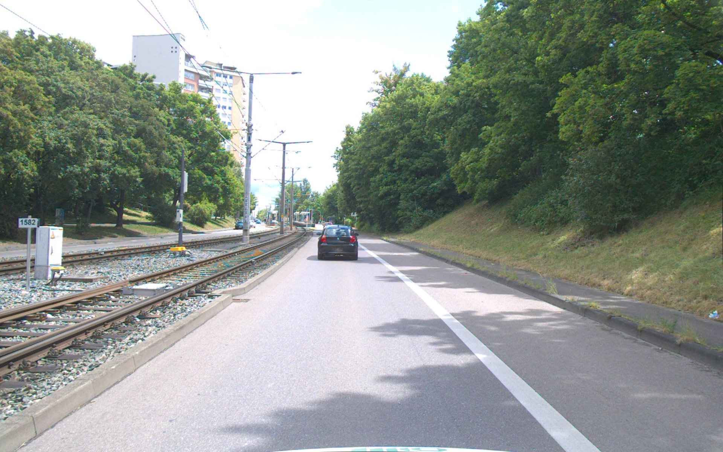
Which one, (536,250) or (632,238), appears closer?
(632,238)

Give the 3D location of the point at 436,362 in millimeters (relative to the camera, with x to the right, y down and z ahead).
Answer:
(785, 1521, 6937)

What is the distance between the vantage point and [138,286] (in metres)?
13.8

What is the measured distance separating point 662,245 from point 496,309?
238 inches

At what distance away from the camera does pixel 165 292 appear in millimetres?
12506

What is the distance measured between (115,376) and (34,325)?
409 centimetres

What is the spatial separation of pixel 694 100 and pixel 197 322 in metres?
13.4

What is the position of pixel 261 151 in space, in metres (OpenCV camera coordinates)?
(-6.95, -4.43, 40.00)

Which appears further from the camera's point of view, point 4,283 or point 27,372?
point 4,283

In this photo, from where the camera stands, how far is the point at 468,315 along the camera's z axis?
1045 centimetres

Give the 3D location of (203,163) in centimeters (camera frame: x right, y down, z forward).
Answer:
(-1906, -651, 7063)

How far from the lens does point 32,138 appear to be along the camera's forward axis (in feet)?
90.3

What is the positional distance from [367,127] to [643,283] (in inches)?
2289

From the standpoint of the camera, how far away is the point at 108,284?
1413 cm

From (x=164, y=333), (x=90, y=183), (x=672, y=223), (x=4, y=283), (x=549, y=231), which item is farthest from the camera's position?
(x=90, y=183)

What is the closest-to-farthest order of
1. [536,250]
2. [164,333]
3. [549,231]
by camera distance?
[164,333] < [536,250] < [549,231]

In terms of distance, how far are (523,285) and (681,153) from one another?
9572mm

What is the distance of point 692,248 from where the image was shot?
526 inches

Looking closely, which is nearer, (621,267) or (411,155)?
(621,267)

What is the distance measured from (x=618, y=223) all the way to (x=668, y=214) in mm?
1827

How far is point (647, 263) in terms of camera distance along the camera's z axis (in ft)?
44.8

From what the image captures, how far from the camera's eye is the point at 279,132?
40157mm

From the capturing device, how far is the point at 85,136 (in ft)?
108
